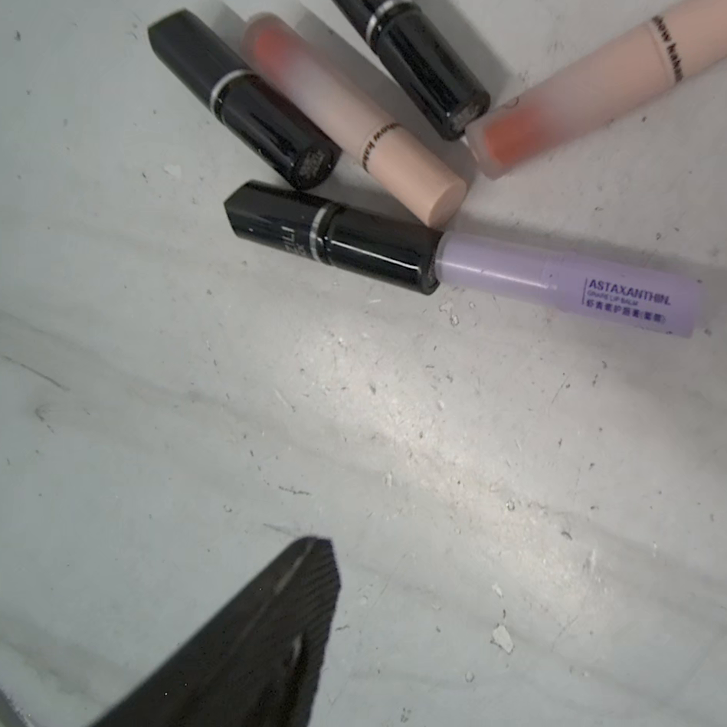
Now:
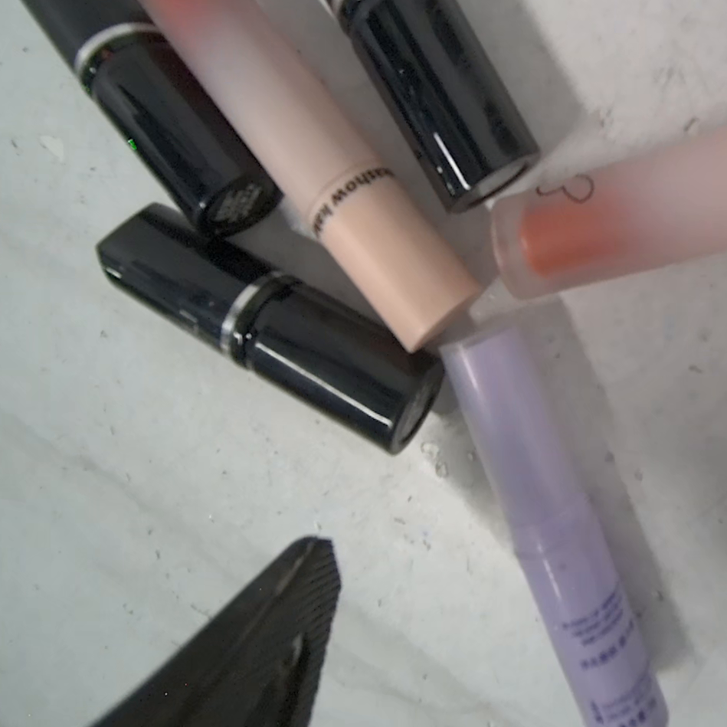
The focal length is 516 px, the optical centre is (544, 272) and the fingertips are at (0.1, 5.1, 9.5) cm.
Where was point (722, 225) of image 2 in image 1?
[588, 106]
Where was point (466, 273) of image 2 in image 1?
[455, 174]
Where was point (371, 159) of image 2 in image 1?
[392, 119]
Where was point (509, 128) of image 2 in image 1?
[469, 81]
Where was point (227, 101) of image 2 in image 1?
[303, 101]
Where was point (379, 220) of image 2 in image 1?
[401, 146]
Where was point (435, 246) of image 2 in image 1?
[435, 159]
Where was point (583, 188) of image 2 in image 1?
[514, 104]
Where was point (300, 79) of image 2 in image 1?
[346, 83]
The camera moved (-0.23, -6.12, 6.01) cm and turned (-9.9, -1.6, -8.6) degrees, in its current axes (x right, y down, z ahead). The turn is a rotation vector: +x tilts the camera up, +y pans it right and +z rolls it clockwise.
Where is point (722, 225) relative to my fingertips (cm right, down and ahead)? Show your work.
Same point in image 1: (588, 106)
Lens distortion: small, but non-square pixels can throw off triangulation
Depth ≈ 8.2 cm
Right of the camera = (x - centre x) × depth / focal length = (722 - 544) × 8.2 / 516 = 2.8 cm
Down from the camera = (y - centre y) × depth / focal length = (225 - 272) × 8.2 / 516 = -0.7 cm
From the fingertips = (right, down, depth) - fingertips = (2.8, -0.7, 8.2) - (0.1, 5.1, 9.5) = (2.7, -5.8, -1.3) cm
Between the fingers? no
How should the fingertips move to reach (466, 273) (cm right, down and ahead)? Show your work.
Same point in image 1: (455, 174)
Lens distortion: small
Without the rotation = (455, 174) rotated by (9.9, 1.6, 8.6) degrees = (489, 66)
Shift in y = 66 - 273 = -207 px
Pixels from centre = 66 - 272 = -206 px
Depth = (focal length × move down - pixels from centre × move ahead) / shift = (516 × (-6.12) - (-206) × 6.01) / (-207) = (-3157.92 - (-1238.06)) / (-207) = -1919.86 / (-207) = 9.3 cm
Right of the camera = (x - centre x) × depth / focal length = (466 - 544) × 9.3 / 516 = -1.4 cm
Down from the camera = (y - centre y) × depth / focal length = (273 - 272) × 9.3 / 516 = 0.0 cm
From the fingertips = (right, down, depth) - fingertips = (-1.4, 0.0, 9.3) - (0.1, 5.1, 9.5) = (-1.5, -5.1, -0.2) cm
Between the fingers? no
